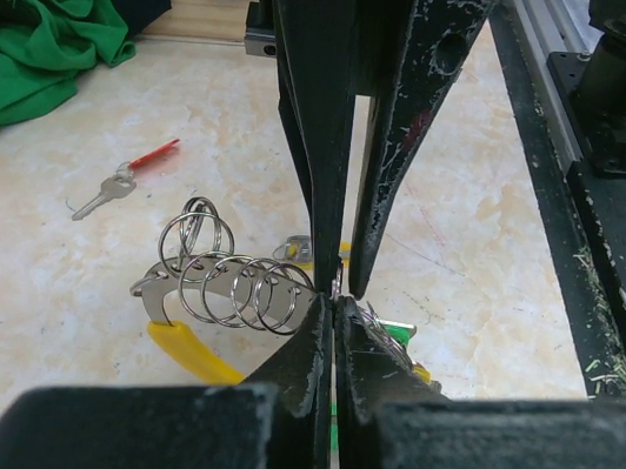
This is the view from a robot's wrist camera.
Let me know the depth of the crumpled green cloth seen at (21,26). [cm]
41.0
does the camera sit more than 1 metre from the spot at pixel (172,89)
No
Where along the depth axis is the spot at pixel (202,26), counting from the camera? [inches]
19.7
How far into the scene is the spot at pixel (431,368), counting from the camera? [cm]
26.8
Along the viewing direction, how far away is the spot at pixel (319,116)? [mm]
118
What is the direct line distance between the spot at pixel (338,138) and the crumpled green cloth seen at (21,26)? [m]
0.416
